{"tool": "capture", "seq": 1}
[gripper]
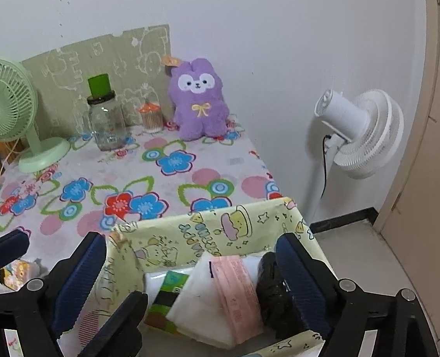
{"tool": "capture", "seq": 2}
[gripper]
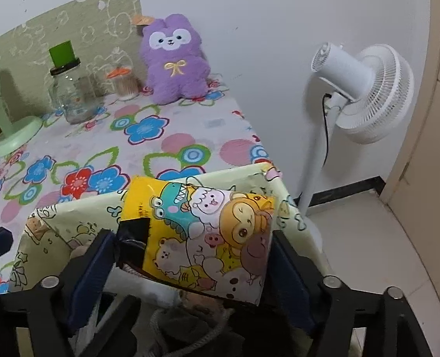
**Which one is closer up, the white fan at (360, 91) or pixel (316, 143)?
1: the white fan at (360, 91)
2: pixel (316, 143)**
1: the white fan at (360, 91)

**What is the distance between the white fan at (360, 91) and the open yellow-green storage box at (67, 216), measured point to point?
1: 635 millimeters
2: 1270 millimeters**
1: 635 millimeters

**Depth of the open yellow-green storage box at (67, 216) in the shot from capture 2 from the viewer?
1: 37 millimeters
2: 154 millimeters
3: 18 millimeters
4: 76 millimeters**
2: 154 millimeters

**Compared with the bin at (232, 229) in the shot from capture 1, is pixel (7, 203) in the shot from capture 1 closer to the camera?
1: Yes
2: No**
2: No

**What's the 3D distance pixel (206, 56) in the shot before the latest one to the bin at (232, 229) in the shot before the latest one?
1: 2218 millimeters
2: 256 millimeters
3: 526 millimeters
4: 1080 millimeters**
3: 526 millimeters

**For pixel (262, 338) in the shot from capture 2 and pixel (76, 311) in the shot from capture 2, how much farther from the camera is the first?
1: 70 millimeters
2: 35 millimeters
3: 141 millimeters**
1: 70 millimeters

